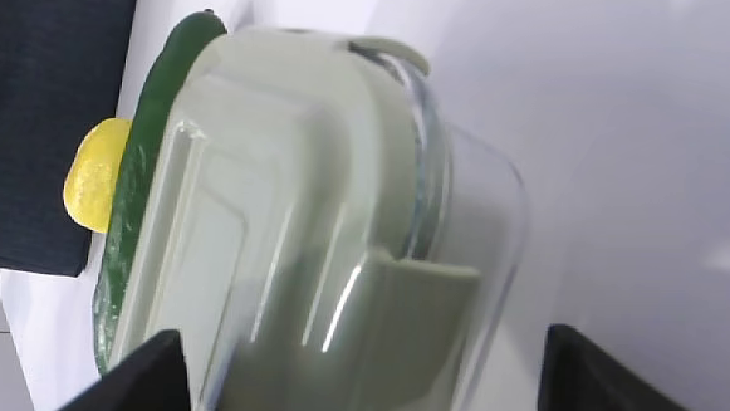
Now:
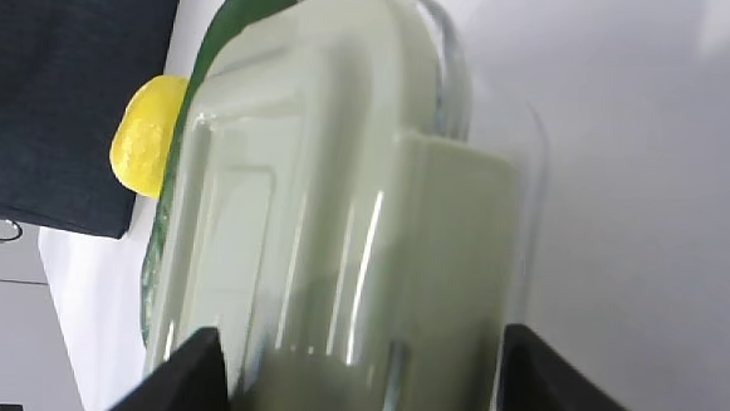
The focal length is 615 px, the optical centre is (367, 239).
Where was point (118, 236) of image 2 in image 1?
[76, 274]
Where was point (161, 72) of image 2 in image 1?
[113, 111]
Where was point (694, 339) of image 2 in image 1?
[529, 314]
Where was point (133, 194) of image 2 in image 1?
[88, 232]
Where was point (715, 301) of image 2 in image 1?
[541, 281]
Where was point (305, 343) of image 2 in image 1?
moved
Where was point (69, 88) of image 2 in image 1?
[23, 134]
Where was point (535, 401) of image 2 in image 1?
on the gripper
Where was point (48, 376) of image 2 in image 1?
out of view
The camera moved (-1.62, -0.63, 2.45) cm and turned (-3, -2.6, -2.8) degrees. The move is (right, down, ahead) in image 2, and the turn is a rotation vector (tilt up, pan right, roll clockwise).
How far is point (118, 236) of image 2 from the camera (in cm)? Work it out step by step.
Match in image 1: (76, 274)
Lens distortion: small
Corrected for the turn = (76, 274) rotated by (3, 2.6, 2.8) degrees = (109, 228)
Disparity in x = 109 − 118 = -9 px, too small to triangulate
Depth by eye ≈ 43.4 cm
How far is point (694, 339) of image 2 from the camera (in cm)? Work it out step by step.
Match in image 1: (529, 314)
Lens distortion: small
Corrected for the turn = (529, 314) rotated by (3, 2.6, 2.8) degrees = (555, 291)
Disparity in x = 555 − 694 = -139 px
Pixels from centre = 555 − 367 = 188 px
Depth = (focal length × move right − pixels from centre × move ahead) / disparity = (615 × (-1.62) − 188 × 2.45) / (-139) = (-996.3 − 460.6) / (-139) = -1456.9 / (-139) = 10.5 cm
